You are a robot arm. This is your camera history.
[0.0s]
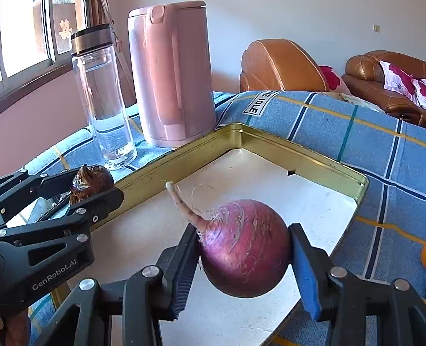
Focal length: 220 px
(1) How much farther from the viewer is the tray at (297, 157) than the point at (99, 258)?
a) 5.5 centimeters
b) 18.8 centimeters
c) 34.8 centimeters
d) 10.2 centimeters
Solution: a
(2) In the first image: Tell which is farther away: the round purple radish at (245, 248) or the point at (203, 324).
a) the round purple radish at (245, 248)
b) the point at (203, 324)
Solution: b
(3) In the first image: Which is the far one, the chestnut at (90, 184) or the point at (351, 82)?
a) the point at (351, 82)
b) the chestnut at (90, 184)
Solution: a
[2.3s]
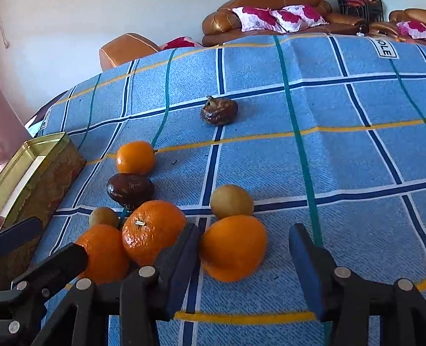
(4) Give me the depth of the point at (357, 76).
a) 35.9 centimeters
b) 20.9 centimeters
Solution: b
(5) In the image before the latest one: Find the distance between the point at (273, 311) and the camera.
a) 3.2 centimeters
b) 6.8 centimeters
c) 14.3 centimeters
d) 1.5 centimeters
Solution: c
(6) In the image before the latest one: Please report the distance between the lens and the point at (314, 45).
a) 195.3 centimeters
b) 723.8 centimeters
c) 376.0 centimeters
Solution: a
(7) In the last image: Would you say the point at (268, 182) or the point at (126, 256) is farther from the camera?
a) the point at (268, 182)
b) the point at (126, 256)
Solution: a
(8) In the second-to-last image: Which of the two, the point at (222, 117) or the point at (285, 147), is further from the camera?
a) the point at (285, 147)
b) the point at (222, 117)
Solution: b
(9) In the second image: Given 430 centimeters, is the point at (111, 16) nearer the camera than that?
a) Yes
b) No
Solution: a
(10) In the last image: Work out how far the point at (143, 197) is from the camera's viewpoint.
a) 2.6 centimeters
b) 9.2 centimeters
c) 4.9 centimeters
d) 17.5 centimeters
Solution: d
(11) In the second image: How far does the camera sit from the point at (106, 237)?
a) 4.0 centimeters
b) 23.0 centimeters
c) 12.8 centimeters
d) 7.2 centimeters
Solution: c
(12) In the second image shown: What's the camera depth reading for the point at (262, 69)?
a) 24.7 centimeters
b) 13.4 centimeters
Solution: a
